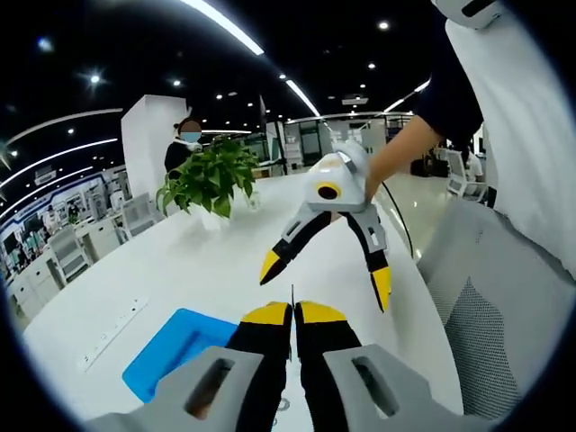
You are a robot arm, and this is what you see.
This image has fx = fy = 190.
Quick one: depth of point [259, 73]? Answer: Its depth is about 2.99 m.
What depth does the camera see point [133, 257] at? Answer: Depth: 0.53 m.
Tell me the distance from the viewpoint to point [218, 288]. Answer: I'd estimate 0.36 m.
Determine whether point [365, 290] is positioned farther from the camera than point [324, 148]. Yes or no? Answer: No
How far does point [259, 73] sit from point [218, 288]? Answer: Somewhere around 4.04 m.
